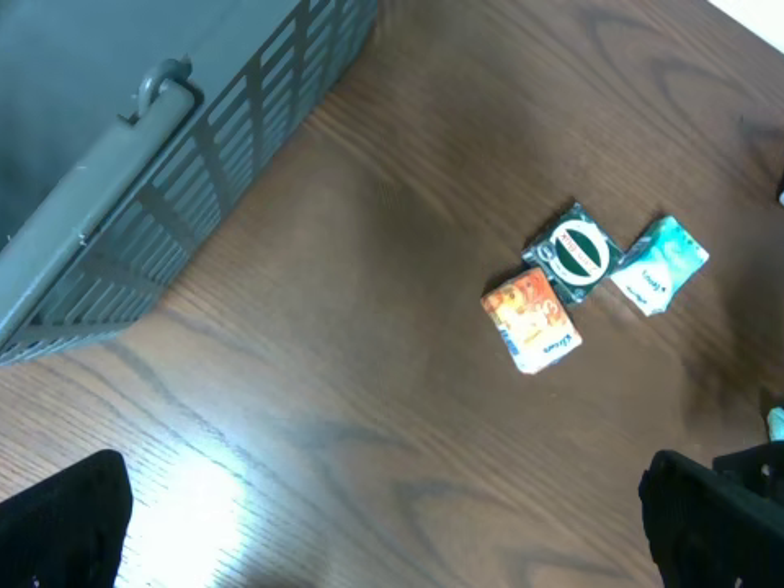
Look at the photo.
Query: Estimate the straight-line distance from the gripper tips to the package located at (x=525, y=309). I need it in centimetres. Tell me briefly.
Result: About 35.4 cm.
Query: How far are the tips of the gripper jaws from the basket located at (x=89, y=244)? I need it in centimetres. Tell me briefly.
Result: My estimate: 14.2 cm.
Query: On which side, left or right, of the fingers is the packet located at (x=665, y=258)? Tell me briefly.
Result: Right, judging by the image.
